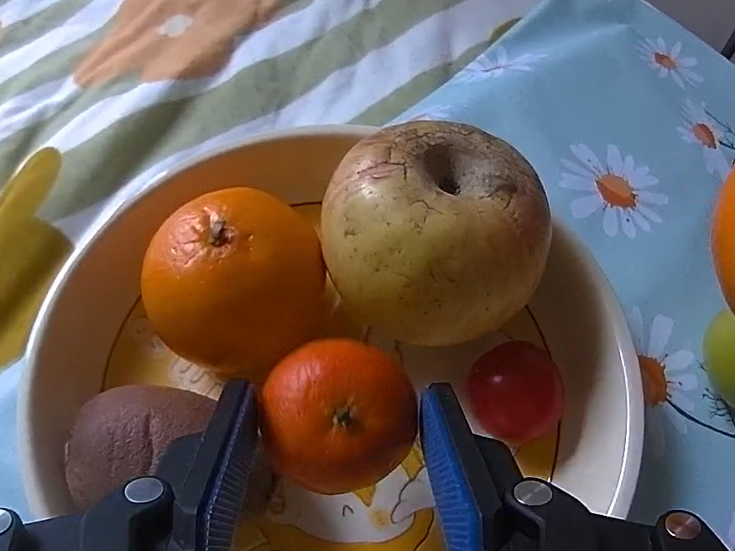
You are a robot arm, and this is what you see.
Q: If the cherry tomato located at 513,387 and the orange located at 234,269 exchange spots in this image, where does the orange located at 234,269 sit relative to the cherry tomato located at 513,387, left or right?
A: right
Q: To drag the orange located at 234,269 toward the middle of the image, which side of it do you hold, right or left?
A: right
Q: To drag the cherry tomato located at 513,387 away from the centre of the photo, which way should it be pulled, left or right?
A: right
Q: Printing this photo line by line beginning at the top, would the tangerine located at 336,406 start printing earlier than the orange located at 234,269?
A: no
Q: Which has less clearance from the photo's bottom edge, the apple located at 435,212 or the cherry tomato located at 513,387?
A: the cherry tomato
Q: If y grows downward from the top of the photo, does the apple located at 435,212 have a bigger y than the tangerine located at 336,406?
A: no
